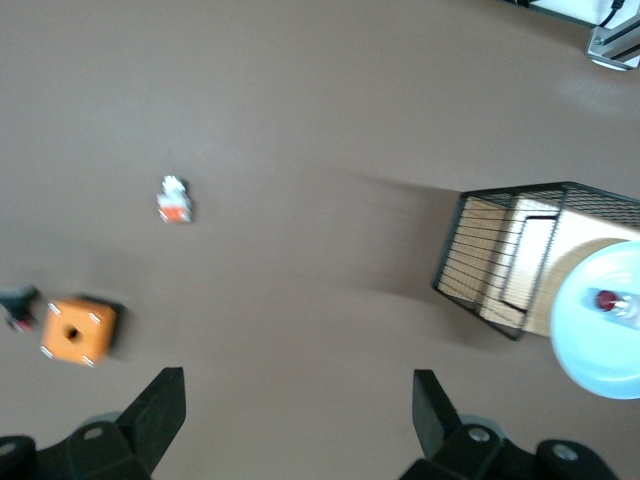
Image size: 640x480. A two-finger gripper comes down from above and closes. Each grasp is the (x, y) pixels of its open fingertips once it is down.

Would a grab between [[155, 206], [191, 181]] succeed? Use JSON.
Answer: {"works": true}

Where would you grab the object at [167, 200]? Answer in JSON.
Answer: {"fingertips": [[176, 172], [176, 225]]}

